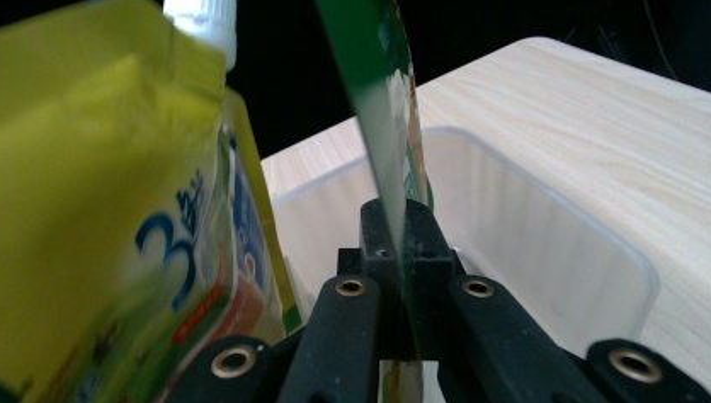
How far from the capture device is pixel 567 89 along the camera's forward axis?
1.127 feet

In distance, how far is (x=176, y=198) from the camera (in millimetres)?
86

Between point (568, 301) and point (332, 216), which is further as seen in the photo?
point (332, 216)

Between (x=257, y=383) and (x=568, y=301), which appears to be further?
(x=568, y=301)

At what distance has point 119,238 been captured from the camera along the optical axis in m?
0.07

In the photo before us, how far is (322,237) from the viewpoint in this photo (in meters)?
0.21

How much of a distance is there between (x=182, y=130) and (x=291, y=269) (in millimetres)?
135

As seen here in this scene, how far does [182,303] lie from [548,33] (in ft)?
4.26

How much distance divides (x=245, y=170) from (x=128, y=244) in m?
0.07

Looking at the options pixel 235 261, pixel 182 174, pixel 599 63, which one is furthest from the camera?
pixel 599 63

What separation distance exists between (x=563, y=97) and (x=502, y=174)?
0.714 ft

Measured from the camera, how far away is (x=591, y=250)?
0.14m

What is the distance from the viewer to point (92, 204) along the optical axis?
0.213ft

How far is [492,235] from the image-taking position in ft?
0.69

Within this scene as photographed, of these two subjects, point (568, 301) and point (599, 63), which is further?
point (599, 63)

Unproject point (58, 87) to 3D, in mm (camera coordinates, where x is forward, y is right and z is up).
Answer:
(61, -50, 19)

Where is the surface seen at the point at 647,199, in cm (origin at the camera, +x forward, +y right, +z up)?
(24.0, 19.1, 0.1)

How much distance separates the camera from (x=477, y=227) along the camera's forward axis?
22.4 cm

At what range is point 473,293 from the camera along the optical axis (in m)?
0.07

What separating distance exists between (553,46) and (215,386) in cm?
46.4

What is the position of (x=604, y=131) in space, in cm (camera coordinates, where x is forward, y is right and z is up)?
(29.3, 19.9, 5.6)

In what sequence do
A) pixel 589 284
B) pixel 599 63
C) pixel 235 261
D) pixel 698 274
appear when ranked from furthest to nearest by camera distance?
pixel 599 63
pixel 698 274
pixel 589 284
pixel 235 261

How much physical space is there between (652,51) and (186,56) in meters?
1.33
